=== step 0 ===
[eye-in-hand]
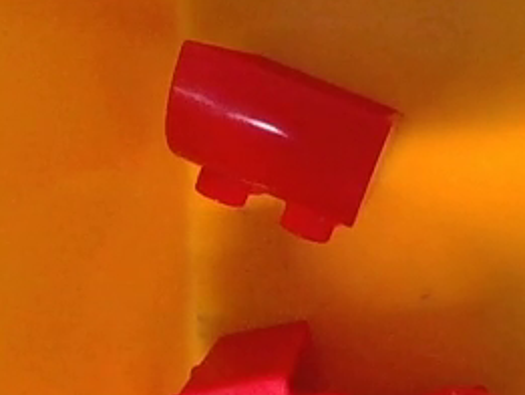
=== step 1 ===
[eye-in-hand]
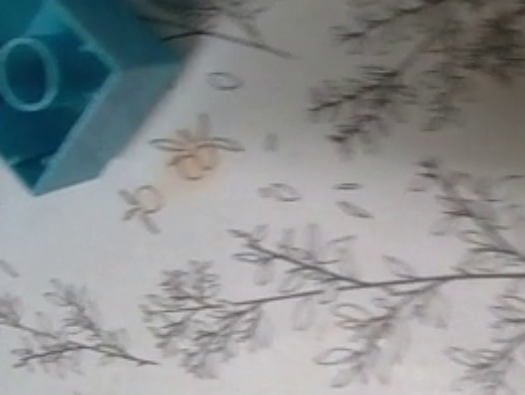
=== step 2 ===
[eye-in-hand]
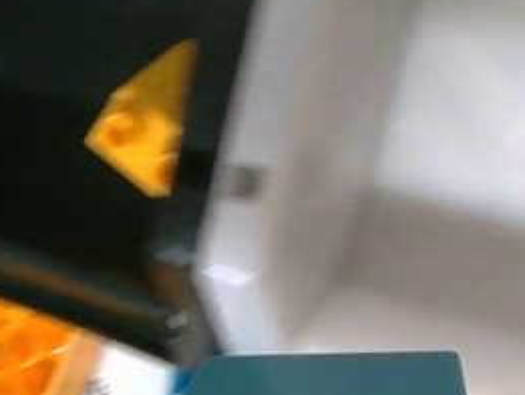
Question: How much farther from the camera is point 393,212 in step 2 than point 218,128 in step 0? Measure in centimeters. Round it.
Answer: 7

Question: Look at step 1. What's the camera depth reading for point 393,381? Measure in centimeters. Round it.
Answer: 15

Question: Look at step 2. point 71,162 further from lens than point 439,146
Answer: yes

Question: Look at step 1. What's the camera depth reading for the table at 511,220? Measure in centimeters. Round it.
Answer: 13

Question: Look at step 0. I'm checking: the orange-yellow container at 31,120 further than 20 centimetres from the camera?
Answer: no

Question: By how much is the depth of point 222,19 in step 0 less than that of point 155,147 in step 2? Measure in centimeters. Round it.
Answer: 3

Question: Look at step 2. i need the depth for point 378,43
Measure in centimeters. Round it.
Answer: 17

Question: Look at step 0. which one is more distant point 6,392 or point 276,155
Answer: point 276,155

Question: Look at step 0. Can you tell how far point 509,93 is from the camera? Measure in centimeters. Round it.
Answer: 15

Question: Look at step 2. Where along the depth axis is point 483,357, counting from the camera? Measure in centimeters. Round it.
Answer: 19

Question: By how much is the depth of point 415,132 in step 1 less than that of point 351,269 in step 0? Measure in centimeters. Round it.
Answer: 2

